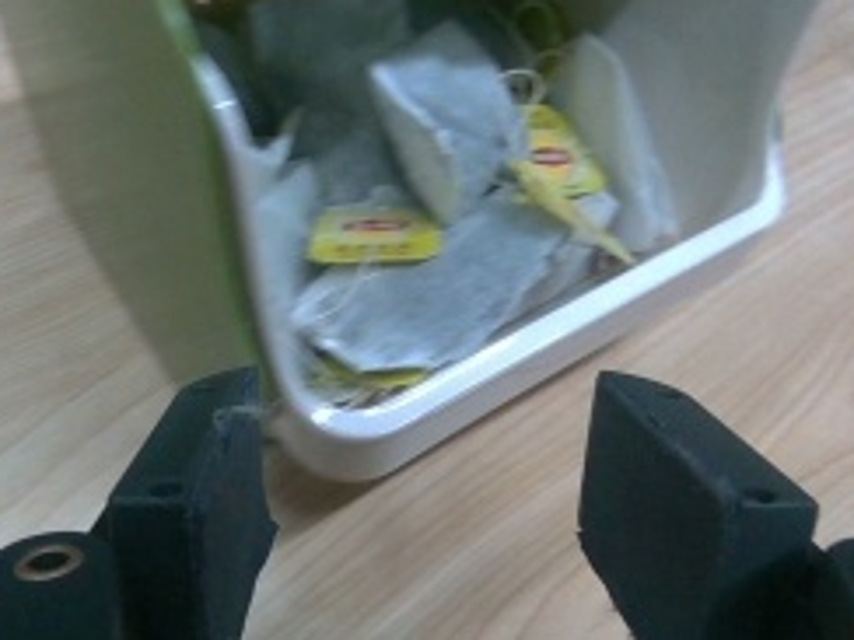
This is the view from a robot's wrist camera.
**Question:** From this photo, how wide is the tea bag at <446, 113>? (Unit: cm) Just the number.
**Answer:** 2.7

